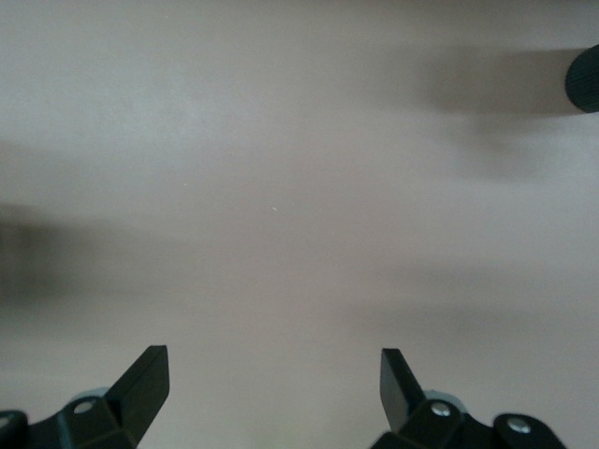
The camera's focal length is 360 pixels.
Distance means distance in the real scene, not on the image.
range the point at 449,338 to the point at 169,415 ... 514 millimetres
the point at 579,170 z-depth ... 565 millimetres
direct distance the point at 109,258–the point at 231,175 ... 252 millimetres
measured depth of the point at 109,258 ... 607 millimetres
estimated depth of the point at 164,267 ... 608 millimetres
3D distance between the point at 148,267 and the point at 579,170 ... 716 millimetres
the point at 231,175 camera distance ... 583 millimetres
